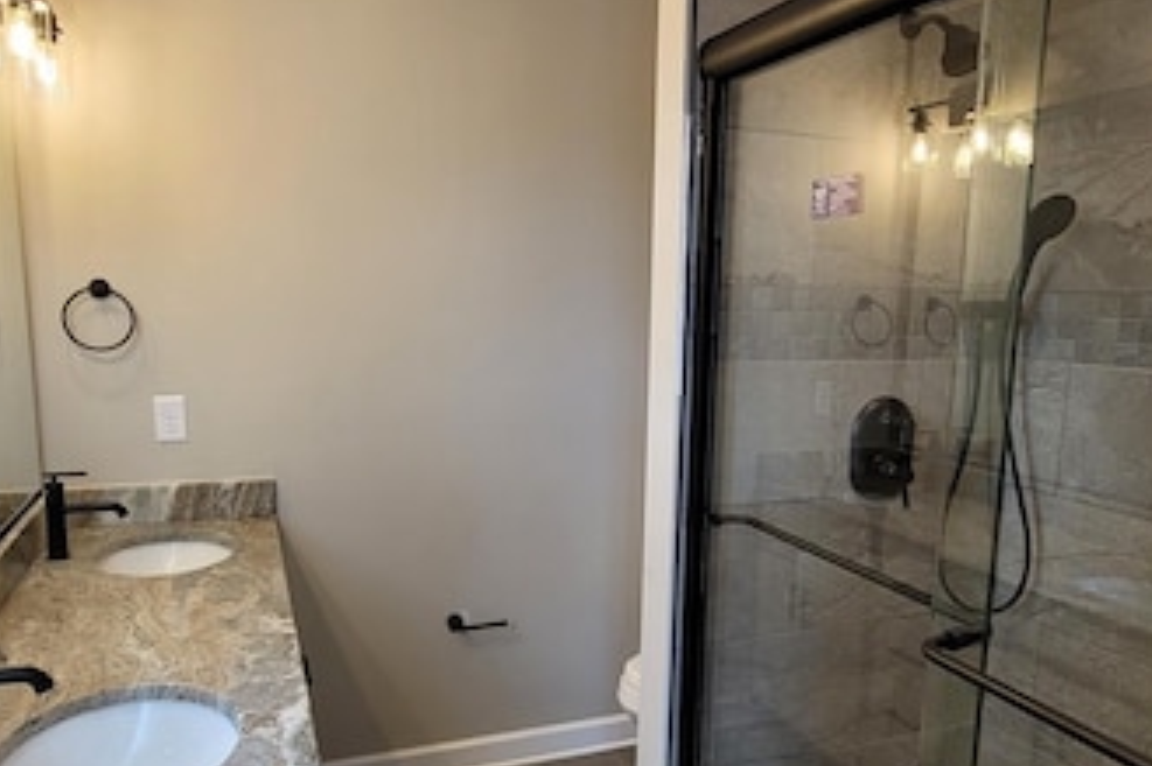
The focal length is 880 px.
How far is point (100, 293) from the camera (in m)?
2.31
